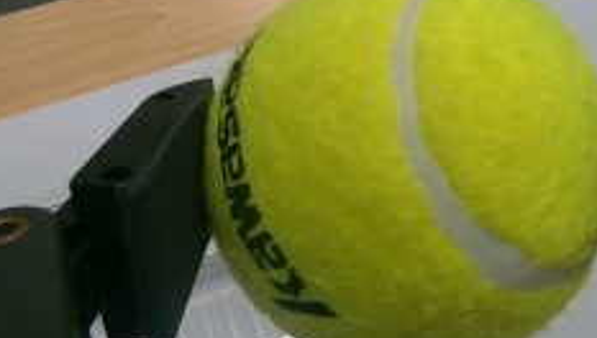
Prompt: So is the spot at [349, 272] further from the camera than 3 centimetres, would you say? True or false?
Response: true

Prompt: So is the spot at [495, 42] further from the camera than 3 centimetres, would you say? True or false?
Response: true

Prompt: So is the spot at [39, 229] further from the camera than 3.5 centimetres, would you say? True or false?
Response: true

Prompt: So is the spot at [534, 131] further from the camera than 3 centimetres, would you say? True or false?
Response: true

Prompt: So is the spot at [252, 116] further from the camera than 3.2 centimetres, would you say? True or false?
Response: true

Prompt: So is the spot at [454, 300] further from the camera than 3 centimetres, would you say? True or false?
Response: true

